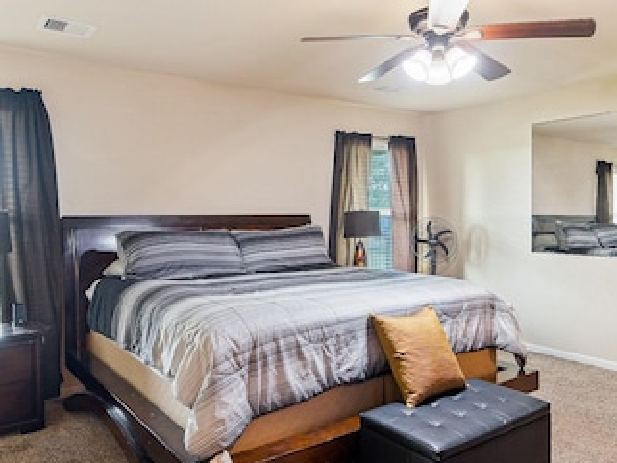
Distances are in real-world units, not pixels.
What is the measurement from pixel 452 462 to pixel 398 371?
1.79 feet

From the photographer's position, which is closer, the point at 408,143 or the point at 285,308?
the point at 285,308

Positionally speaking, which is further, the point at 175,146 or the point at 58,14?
the point at 175,146

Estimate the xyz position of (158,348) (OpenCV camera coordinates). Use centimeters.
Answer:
(-70, 54, 255)

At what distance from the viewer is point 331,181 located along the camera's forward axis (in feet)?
17.6

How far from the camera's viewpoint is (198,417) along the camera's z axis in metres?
2.12

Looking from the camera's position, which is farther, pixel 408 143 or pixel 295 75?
pixel 408 143

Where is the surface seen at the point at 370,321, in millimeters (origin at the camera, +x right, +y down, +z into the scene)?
(299, 440, 2673)

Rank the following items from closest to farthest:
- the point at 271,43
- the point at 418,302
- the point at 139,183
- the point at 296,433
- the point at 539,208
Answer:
the point at 296,433
the point at 418,302
the point at 271,43
the point at 139,183
the point at 539,208

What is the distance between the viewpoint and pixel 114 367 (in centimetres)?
324

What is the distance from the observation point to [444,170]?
5.93 metres

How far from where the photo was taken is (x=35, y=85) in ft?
12.4

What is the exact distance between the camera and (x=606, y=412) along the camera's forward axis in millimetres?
3533

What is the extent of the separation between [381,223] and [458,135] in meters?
1.24

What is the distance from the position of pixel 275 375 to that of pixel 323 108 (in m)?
3.49

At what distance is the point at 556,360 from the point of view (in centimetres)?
480

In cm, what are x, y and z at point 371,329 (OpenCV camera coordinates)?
(31, 48, 267)

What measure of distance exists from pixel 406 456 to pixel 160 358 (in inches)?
45.8

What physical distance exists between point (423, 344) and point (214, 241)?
6.02ft

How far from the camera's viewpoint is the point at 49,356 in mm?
3728

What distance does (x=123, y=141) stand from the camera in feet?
13.7

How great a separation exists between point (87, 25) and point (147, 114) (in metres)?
1.08

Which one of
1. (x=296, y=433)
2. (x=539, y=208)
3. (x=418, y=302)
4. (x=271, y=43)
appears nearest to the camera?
(x=296, y=433)
